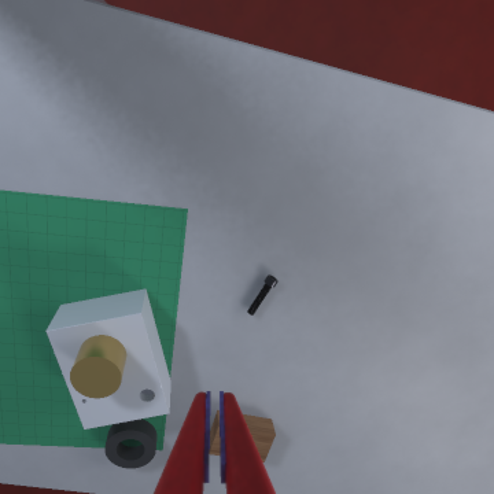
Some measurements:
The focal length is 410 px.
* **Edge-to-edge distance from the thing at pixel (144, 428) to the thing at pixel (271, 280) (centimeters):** 18.1
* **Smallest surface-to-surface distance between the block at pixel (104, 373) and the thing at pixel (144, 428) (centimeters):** 3.8
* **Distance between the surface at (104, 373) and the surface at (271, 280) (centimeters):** 17.6
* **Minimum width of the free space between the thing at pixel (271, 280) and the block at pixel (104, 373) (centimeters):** 9.6
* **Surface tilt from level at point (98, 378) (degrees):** 0
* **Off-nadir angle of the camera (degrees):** 23
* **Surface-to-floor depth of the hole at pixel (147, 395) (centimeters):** 1.0
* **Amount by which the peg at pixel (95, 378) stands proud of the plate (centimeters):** 3.2
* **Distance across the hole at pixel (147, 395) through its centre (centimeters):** 1.5
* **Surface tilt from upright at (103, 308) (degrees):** 0
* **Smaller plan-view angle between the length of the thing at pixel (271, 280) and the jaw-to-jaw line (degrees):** 61
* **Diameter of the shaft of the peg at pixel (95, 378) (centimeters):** 4.4
